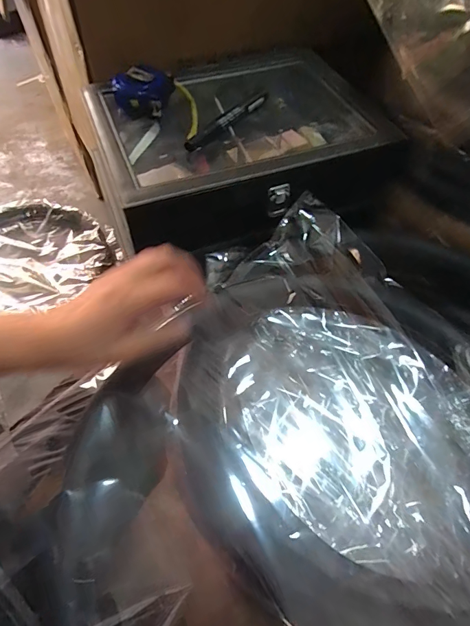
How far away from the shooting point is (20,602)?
301 millimetres

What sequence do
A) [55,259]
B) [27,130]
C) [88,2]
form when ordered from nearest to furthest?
[88,2] < [55,259] < [27,130]

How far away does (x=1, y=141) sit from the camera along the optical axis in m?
1.291

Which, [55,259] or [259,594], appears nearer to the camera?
[259,594]

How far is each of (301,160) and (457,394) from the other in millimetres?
284

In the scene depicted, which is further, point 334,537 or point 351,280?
point 351,280

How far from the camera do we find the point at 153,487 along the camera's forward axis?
1.208 ft

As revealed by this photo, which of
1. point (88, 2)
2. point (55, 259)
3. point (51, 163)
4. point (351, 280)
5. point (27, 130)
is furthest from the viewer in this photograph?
point (27, 130)

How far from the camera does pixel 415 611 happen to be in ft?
1.009

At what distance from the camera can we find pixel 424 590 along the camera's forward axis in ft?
1.028

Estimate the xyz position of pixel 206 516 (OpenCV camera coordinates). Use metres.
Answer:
(-0.027, 0.191, 0.370)

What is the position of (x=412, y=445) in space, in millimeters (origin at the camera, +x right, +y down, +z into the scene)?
(168, 126, 372)

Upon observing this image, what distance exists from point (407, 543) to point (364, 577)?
0.046 metres

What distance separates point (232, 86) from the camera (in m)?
0.566

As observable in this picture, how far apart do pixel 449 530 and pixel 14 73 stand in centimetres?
186.8

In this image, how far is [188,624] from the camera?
1.076ft

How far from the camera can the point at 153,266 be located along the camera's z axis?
0.303 m

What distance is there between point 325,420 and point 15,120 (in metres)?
1.472

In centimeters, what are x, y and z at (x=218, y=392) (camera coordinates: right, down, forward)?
(-1.6, 8.1, 40.0)

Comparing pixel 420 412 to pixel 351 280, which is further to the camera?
pixel 351 280

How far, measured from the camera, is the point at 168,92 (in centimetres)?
48.5

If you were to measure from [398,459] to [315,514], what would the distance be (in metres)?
0.095

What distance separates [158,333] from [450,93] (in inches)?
13.48
